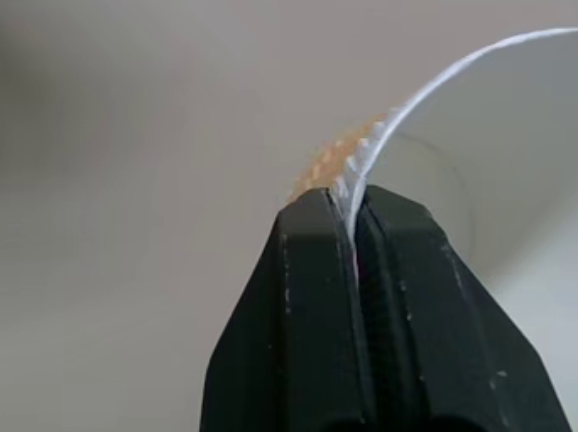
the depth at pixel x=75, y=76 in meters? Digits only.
0.195
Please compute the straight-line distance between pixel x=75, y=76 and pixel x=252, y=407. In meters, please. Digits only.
0.157
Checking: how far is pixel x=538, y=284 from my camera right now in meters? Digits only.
0.147
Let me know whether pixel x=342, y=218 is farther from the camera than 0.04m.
yes
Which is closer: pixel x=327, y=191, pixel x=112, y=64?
pixel x=327, y=191
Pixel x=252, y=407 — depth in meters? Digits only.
0.063
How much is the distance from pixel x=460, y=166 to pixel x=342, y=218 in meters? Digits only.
0.084
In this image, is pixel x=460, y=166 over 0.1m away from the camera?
yes
